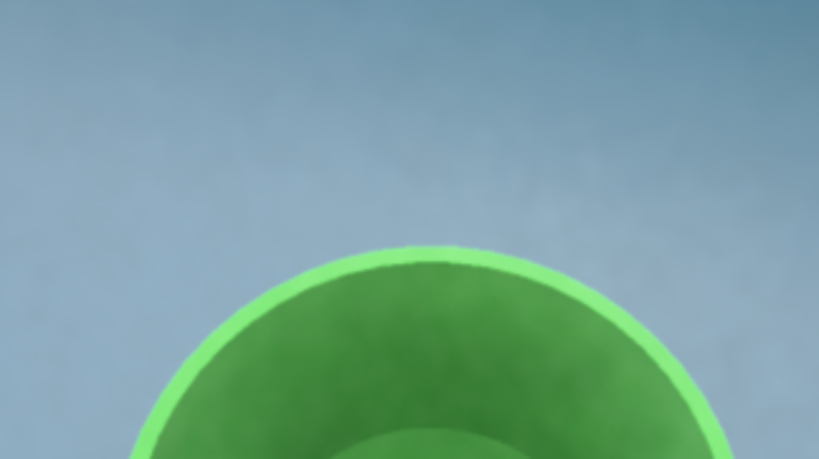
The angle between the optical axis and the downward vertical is 28 degrees.
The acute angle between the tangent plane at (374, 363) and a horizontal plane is 81 degrees.
